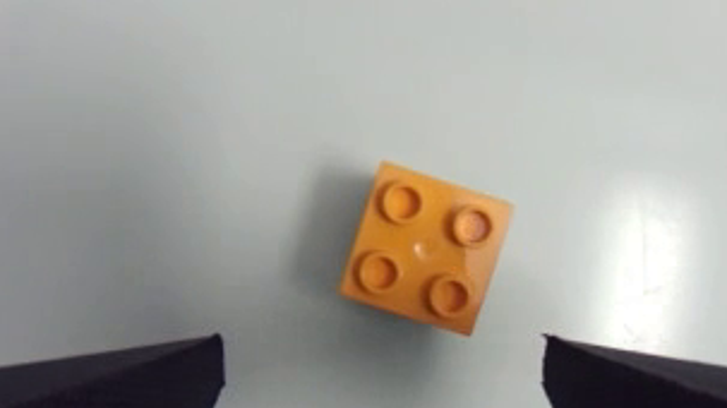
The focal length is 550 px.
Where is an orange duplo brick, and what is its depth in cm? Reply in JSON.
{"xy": [421, 265], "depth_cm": 12.0}
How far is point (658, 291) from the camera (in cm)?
15.6
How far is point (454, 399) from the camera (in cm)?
15.7
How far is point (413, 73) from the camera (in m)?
0.16
